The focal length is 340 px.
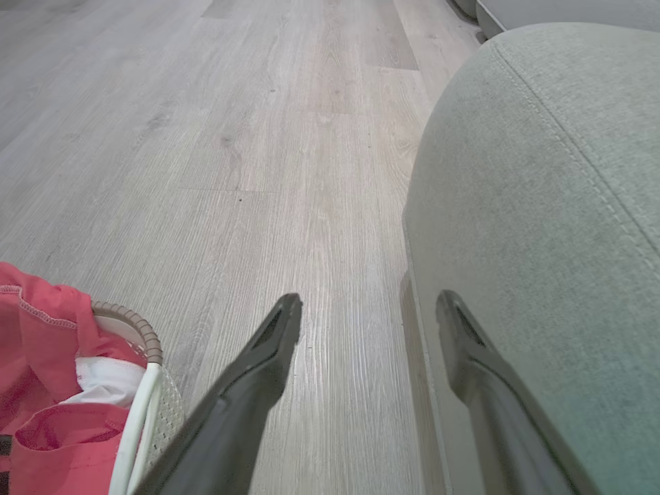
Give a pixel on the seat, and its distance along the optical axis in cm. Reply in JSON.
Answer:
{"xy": [613, 206], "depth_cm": 15.3}

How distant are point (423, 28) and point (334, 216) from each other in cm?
115.2

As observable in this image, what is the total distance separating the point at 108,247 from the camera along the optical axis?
571mm

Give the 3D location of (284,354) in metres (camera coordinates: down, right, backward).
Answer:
(0.030, -0.013, -0.099)

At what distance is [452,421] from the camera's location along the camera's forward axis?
0.924ft

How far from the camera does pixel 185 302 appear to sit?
1.673ft

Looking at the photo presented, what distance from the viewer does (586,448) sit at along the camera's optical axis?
136 mm

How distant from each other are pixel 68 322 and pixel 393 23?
151.4 centimetres

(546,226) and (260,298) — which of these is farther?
(260,298)

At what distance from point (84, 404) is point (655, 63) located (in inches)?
19.64

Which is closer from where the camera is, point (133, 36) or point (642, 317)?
point (642, 317)

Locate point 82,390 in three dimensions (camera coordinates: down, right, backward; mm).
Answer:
(132, -227, -333)

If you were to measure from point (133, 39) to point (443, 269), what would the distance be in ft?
4.176

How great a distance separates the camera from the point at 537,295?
0.588 ft

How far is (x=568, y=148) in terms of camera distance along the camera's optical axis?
7.35 inches

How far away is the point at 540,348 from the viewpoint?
171 millimetres

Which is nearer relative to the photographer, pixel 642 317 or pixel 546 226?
pixel 642 317

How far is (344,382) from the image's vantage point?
1.430ft
